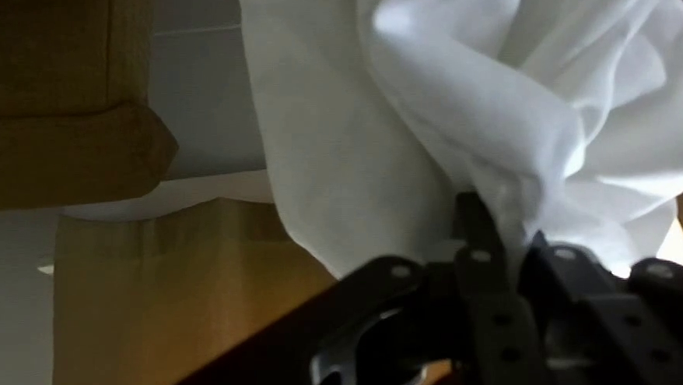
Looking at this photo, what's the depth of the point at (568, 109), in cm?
14.2 centimetres.
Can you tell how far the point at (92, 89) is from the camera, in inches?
33.5 inches.
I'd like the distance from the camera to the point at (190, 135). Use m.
1.290 metres.
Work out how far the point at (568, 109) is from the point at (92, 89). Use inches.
32.8 inches.
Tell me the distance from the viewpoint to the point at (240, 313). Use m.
1.011 metres.
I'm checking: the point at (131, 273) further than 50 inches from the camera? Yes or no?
No.
